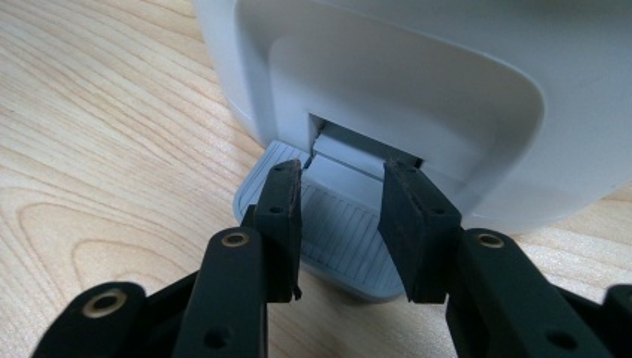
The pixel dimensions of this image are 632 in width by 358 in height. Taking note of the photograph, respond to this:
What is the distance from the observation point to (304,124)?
11.5 centimetres

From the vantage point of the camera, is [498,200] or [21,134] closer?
[498,200]

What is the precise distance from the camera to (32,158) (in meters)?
0.137

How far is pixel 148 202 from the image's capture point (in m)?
0.127

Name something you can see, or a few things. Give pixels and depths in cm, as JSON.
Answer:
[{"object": "grey ribbed pedal", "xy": [339, 239], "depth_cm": 10.6}]

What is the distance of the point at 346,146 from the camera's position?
12.6 centimetres

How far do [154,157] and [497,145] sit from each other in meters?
0.128

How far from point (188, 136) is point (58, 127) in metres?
0.060

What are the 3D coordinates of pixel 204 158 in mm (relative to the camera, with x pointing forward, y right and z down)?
(138, -47, -8)

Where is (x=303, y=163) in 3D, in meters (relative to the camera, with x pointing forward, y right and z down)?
(0.128, -0.005, -0.006)

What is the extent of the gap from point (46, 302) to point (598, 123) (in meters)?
0.159

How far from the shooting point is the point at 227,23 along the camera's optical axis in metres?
0.086

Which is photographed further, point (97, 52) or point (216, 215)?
point (97, 52)

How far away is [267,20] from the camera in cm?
8.0

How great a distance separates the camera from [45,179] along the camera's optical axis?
0.132 m

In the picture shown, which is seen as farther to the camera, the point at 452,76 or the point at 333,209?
the point at 333,209

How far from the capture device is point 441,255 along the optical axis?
7.2 centimetres

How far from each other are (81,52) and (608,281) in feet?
0.843
